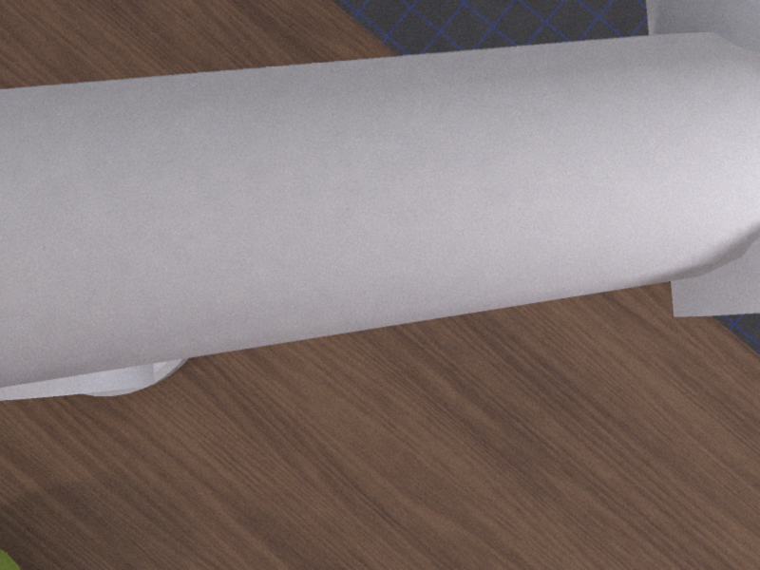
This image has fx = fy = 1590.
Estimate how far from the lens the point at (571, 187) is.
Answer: 32 centimeters
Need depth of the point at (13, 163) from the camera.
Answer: 28 centimeters
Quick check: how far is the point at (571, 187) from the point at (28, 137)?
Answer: 11 centimeters
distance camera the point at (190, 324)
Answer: 30 centimeters
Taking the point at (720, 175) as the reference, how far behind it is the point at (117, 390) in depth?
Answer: 41 centimeters
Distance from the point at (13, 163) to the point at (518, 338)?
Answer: 52 centimeters
